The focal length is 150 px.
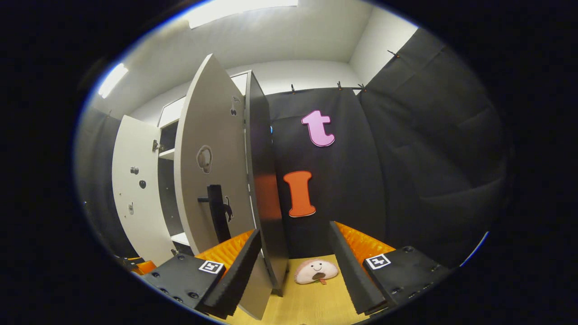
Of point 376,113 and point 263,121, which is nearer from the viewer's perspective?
point 263,121

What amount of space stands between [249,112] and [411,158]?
0.851 metres

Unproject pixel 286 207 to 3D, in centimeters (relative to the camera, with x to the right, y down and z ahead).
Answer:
(-1.5, 29.0, 84.7)

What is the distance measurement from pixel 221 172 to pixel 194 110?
0.476ft

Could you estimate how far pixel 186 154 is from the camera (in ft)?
0.560

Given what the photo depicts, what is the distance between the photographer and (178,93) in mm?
1499

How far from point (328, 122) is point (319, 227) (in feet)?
2.554

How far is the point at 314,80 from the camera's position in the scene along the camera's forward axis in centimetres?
144.4

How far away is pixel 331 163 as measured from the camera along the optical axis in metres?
0.856

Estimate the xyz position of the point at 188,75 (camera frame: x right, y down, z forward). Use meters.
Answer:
(-1.598, -1.617, 1.397)

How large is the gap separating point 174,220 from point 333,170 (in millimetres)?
958

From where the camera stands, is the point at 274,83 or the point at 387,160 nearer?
the point at 387,160

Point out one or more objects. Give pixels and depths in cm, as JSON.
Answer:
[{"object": "plush toy", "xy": [316, 271], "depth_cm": 50.7}]

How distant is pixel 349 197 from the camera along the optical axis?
811 millimetres

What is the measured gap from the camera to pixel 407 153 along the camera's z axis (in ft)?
2.038

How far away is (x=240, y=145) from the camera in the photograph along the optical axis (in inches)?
15.00

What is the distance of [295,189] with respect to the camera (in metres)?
0.846

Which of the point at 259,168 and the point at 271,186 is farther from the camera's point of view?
the point at 271,186
